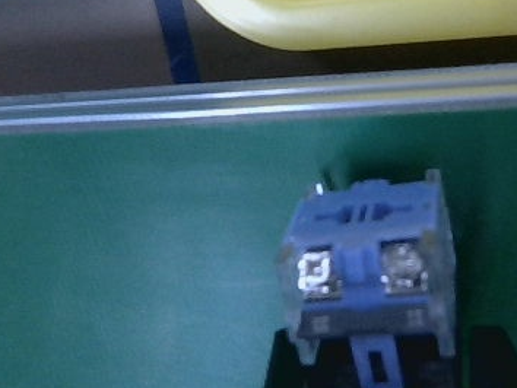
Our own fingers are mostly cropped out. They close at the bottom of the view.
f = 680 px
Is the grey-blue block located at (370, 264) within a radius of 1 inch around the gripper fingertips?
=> no
